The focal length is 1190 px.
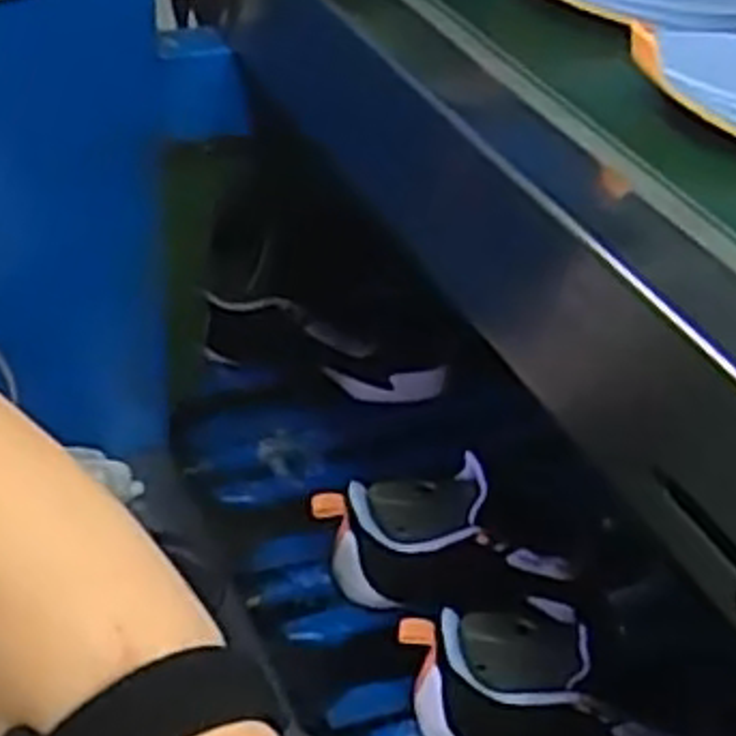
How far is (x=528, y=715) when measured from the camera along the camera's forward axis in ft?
2.243

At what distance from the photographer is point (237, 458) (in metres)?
0.908

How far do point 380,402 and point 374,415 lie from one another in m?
0.012

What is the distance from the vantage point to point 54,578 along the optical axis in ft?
0.938

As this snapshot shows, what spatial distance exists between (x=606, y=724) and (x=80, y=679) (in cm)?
46.1

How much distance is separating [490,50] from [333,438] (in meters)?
0.461

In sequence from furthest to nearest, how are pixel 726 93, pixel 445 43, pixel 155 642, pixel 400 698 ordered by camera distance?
pixel 400 698 > pixel 445 43 > pixel 726 93 > pixel 155 642

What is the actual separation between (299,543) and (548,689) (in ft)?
0.740

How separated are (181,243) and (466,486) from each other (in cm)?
33.8

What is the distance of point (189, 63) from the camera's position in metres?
0.716

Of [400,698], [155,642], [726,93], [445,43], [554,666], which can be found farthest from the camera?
[400,698]

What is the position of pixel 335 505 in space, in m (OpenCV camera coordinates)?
(-0.021, 0.089, 0.775)

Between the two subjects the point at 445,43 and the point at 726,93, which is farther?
the point at 445,43

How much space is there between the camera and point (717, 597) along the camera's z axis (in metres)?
0.370

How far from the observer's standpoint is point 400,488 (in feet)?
2.537

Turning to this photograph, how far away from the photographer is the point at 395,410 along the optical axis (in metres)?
0.965

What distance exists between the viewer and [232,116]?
724 mm

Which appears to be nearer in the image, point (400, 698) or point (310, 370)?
point (400, 698)

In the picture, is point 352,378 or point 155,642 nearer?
point 155,642

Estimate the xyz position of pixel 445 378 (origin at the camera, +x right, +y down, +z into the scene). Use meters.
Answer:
(0.063, 0.009, 0.969)

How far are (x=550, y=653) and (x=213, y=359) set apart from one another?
0.425m

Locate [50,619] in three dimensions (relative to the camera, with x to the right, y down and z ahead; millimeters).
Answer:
(-75, 59, 279)

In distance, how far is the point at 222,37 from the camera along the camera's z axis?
0.738 m
